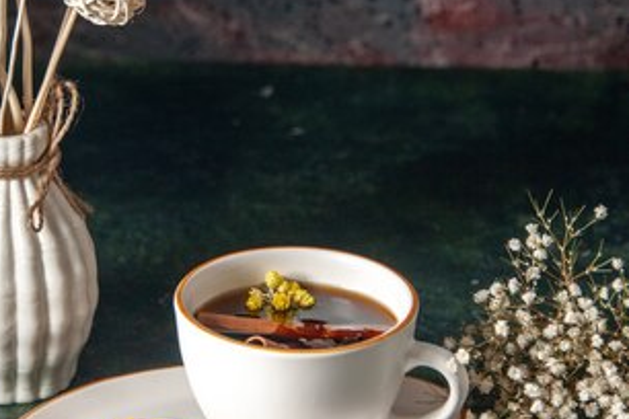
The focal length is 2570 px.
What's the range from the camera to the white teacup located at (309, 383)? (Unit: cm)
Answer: 104.1 cm
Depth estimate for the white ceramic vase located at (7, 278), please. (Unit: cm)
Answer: 114.4 cm
